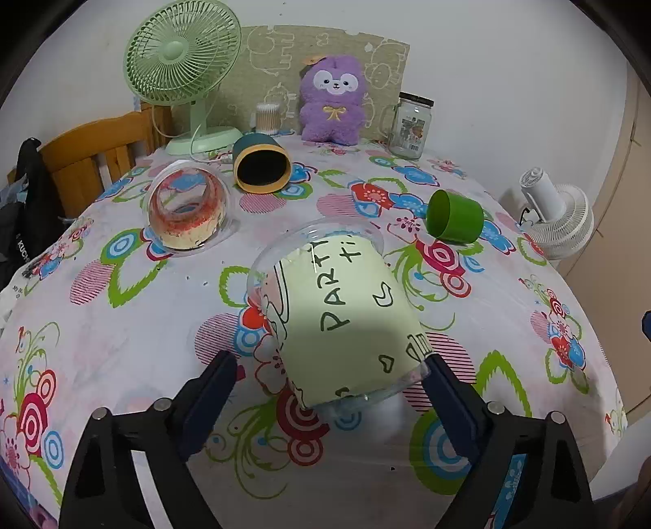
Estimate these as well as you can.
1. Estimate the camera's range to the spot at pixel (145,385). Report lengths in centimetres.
10.9
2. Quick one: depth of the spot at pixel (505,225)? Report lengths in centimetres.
31.4
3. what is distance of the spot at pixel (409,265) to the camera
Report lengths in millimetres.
208
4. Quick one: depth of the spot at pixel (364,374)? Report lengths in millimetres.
84
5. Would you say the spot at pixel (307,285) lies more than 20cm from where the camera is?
No
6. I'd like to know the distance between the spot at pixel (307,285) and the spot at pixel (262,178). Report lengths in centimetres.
24.6
